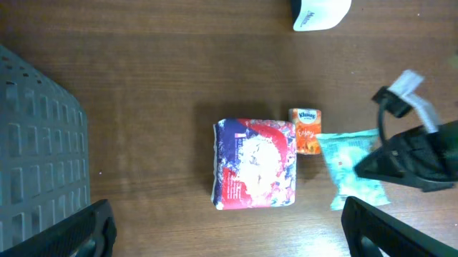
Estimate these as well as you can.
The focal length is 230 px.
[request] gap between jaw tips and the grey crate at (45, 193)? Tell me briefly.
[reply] Distance from the fingertips to the grey crate: 22.8 centimeters.
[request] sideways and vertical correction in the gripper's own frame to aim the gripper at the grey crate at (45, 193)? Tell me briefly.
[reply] It's 18.3 centimeters to the left and 8.6 centimeters down.
